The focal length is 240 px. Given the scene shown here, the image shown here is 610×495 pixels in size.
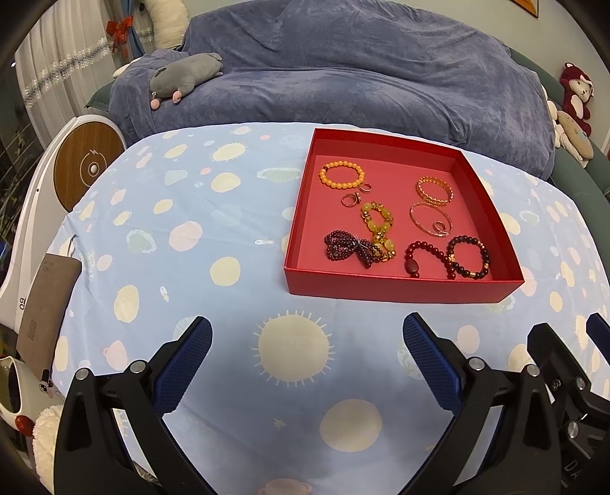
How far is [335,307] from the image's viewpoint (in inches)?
8.29

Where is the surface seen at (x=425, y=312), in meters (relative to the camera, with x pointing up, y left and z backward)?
(-0.063, -0.117, -0.202)

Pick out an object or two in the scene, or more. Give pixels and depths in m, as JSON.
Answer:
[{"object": "tabletop", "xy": [228, 235], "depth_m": 0.263}]

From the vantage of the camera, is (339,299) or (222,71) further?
(222,71)

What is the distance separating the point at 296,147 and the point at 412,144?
0.627 ft

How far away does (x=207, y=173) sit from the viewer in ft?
1.117

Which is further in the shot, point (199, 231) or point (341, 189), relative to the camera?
point (341, 189)

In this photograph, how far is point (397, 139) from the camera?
309mm

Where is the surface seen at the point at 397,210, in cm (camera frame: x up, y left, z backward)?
(4.8, -11.7, -28.1)

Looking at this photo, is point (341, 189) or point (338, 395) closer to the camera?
point (338, 395)

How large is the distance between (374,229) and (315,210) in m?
0.074

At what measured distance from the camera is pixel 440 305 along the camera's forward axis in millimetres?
205

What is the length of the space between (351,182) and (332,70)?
0.929 m

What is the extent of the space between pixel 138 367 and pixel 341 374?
0.520 feet

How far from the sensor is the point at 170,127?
81.3 cm

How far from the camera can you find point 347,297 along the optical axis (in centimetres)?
20.9

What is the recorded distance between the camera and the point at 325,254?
0.244 metres

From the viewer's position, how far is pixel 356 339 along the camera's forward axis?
0.192m
